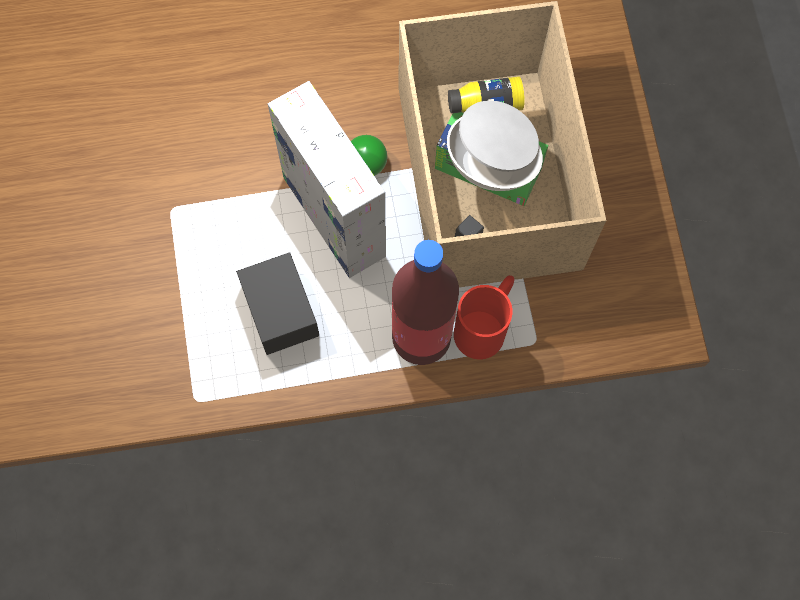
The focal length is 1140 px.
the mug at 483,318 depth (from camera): 1.48m
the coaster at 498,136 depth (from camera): 1.43m
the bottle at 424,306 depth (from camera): 1.26m
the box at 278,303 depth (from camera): 1.42m
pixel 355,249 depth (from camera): 1.41m
